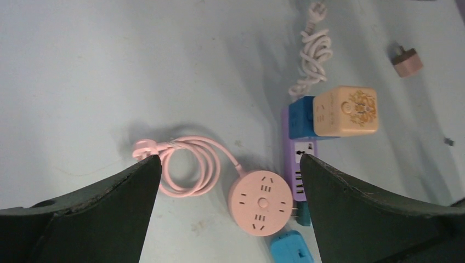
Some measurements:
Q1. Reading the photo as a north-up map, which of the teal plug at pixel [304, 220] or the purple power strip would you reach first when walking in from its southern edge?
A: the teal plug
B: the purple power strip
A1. A: the teal plug

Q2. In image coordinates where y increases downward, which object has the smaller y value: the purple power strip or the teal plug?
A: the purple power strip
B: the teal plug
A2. A: the purple power strip

